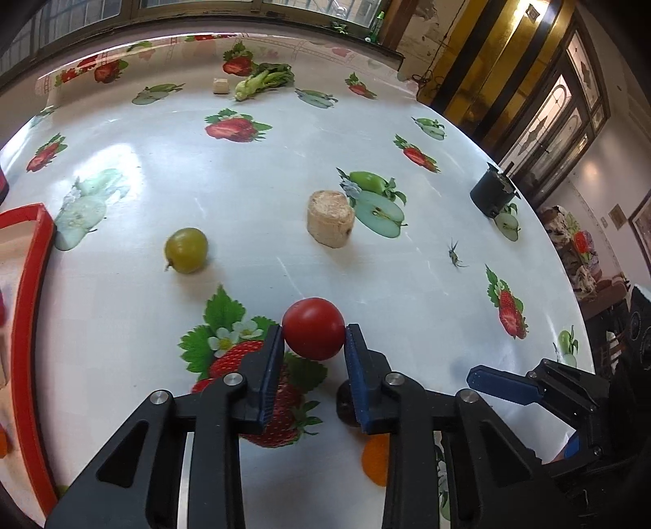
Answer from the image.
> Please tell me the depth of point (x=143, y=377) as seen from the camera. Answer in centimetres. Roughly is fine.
10 centimetres
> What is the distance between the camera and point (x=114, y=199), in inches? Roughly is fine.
6 inches
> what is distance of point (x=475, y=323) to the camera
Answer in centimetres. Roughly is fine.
19 centimetres
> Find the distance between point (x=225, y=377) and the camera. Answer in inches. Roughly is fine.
3 inches
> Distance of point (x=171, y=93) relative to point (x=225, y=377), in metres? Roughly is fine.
0.40 metres
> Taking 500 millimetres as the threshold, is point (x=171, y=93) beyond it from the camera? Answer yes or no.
no
